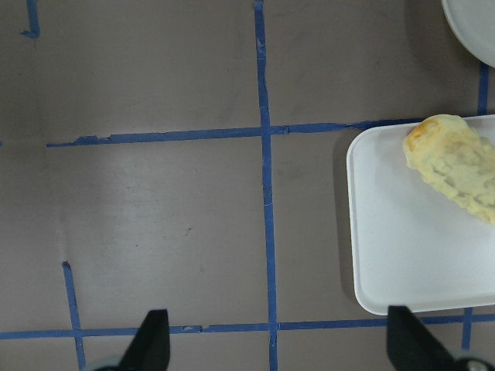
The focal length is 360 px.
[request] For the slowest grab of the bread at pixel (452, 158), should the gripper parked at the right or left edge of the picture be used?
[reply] left
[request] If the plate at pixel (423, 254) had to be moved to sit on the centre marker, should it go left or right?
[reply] left
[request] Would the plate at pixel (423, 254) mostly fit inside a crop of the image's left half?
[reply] no
